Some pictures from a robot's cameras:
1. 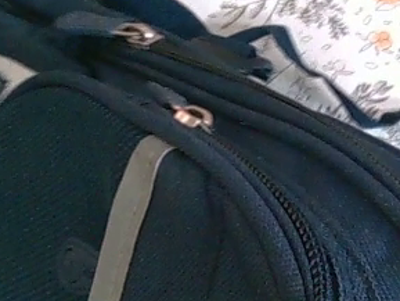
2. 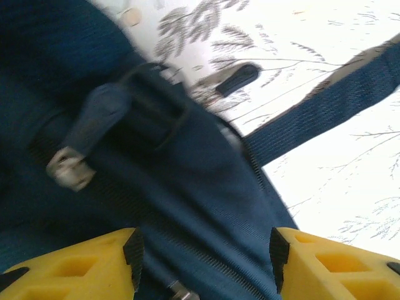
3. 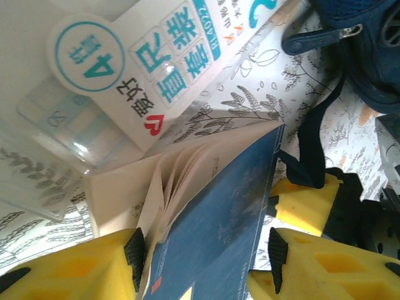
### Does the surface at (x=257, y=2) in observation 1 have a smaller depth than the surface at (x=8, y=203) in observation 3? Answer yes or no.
no

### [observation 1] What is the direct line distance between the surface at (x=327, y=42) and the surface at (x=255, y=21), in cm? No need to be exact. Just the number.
5

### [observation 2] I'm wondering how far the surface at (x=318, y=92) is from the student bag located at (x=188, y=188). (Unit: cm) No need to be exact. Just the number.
10

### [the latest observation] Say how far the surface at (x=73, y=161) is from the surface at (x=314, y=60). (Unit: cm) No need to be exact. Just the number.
17

